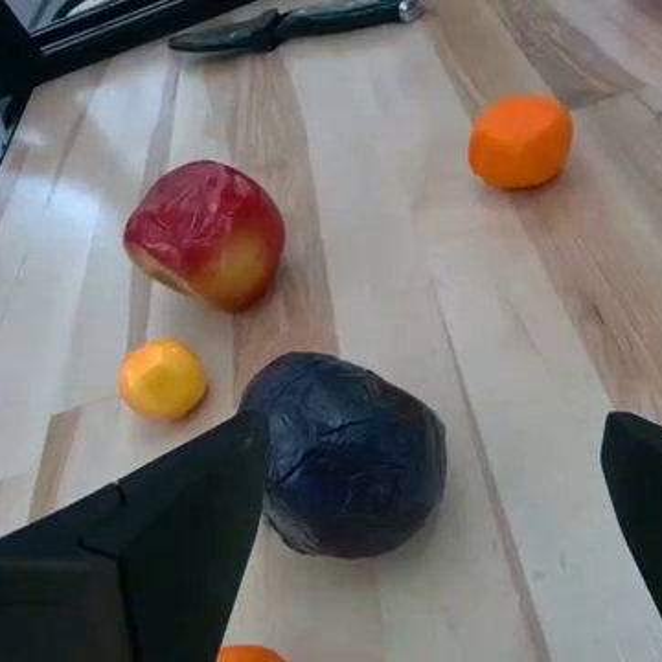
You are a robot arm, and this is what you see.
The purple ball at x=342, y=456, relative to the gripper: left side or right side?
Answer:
left
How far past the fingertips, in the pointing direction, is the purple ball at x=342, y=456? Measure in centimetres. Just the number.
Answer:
3.5
